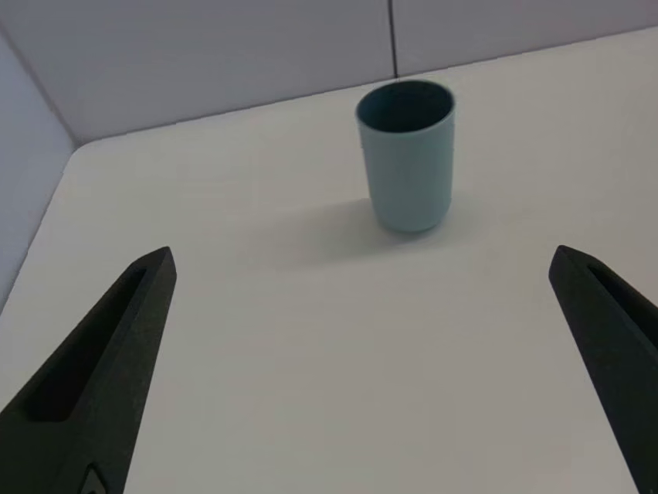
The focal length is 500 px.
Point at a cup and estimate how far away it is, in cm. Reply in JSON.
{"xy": [405, 113], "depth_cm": 39.6}
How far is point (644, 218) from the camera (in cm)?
39.9
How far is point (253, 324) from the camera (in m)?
0.411
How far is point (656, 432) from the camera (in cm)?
8.2
